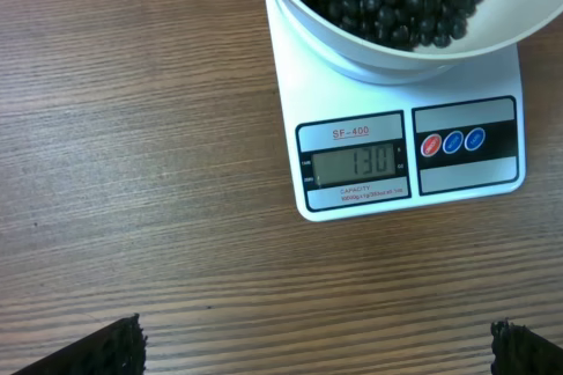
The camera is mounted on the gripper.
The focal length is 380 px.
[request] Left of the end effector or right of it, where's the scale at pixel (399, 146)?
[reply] Right.
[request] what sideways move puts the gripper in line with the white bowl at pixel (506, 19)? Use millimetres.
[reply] Right 92 mm.
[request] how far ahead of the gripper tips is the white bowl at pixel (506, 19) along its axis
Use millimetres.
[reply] 142 mm.
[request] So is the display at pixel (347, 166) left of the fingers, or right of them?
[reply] Right.
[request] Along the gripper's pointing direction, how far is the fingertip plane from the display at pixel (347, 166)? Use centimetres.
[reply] 15.4 cm.
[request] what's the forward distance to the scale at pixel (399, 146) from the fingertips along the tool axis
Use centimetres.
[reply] 16.0 cm.
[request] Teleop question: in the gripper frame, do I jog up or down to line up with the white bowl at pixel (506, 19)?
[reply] Up.
